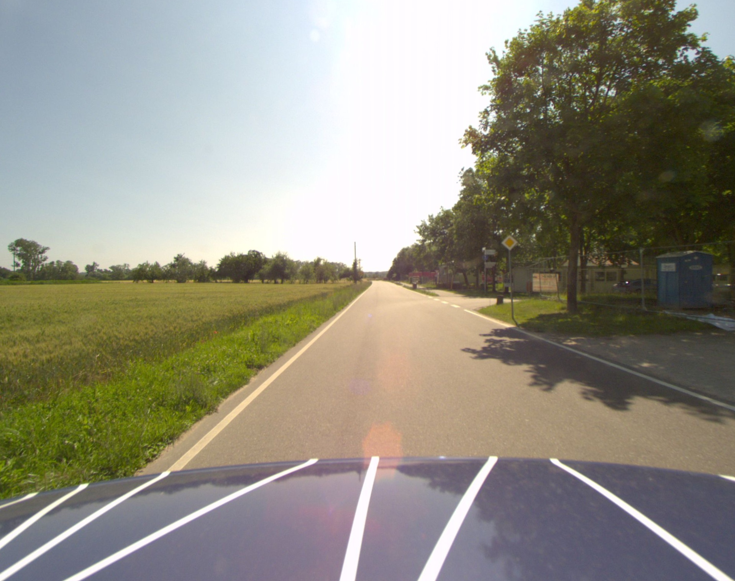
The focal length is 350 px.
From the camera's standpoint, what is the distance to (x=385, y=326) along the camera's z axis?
1228 centimetres

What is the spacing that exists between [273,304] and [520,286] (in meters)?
32.9

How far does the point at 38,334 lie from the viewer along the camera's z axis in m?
8.28

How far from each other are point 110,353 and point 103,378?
600 millimetres

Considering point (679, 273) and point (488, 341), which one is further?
point (679, 273)

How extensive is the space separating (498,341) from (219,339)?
744 cm

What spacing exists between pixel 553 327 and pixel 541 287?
7358mm

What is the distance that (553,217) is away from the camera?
35.5ft

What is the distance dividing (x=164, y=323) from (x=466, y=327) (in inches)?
349

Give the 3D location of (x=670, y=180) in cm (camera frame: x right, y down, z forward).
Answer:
(738, -267, 819)

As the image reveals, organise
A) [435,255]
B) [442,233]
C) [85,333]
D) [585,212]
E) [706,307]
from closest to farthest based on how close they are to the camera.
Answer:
[85,333]
[585,212]
[706,307]
[442,233]
[435,255]

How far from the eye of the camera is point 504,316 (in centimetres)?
1345

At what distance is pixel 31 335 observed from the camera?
8311 millimetres

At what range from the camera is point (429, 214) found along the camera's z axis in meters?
55.8

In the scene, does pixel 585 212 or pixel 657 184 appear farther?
pixel 585 212

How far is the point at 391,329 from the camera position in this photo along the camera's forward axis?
1147 cm

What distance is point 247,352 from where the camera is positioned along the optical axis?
7.34m

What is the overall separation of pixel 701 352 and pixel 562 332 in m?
3.07

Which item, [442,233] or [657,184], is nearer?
[657,184]

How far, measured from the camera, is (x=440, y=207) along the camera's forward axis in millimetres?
53919

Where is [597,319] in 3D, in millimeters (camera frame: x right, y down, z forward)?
(7102, 880, 10549)

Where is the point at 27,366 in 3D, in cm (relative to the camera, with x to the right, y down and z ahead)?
(-467, 104, 497)

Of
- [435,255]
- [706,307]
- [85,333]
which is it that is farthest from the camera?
[435,255]
